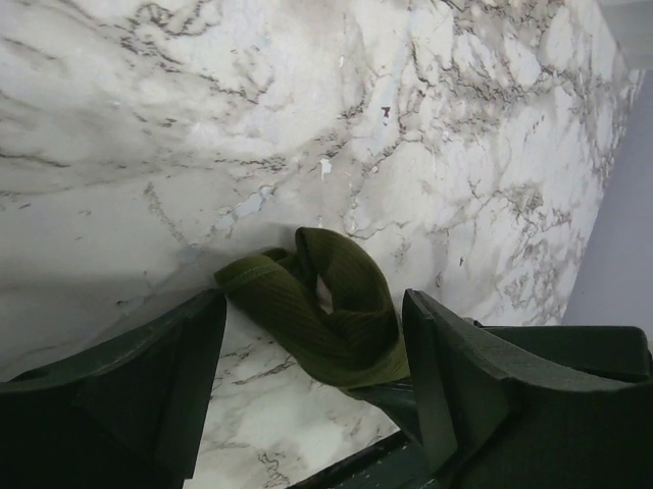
I'm about to grab the ribbed green cloth. How wide is it? Give it in cm. Answer: roughly 5.0 cm
how long is the ribbed green cloth
Give it in cm. Answer: roughly 7.8 cm
